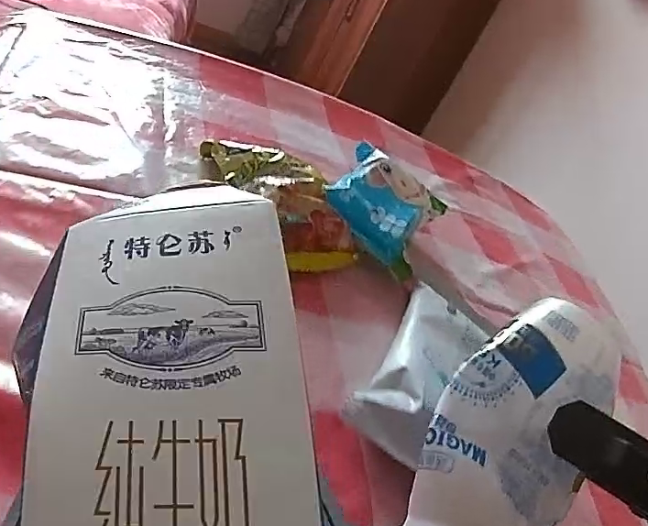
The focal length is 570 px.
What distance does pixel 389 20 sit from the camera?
1528 mm

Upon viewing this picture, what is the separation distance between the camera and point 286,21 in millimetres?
2397

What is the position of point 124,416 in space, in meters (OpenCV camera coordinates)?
(-0.036, 0.028, 0.094)

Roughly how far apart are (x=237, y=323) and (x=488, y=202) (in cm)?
46.4

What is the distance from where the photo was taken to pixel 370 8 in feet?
5.225

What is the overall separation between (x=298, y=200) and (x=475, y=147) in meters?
1.317

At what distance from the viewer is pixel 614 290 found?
0.964 m

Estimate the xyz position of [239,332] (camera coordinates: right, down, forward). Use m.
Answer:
(-0.017, 0.014, 0.111)

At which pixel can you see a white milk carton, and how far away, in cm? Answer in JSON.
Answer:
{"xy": [174, 478], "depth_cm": 8.8}

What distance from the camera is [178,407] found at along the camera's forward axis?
97 millimetres

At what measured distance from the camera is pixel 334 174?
39.6 centimetres

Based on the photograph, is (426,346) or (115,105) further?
(115,105)

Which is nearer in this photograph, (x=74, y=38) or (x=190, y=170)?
(x=190, y=170)

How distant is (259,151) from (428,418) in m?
0.173

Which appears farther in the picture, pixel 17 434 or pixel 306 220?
pixel 306 220

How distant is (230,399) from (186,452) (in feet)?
0.044

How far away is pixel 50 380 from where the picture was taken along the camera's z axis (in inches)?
3.80

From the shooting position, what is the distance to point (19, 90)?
29.4 cm
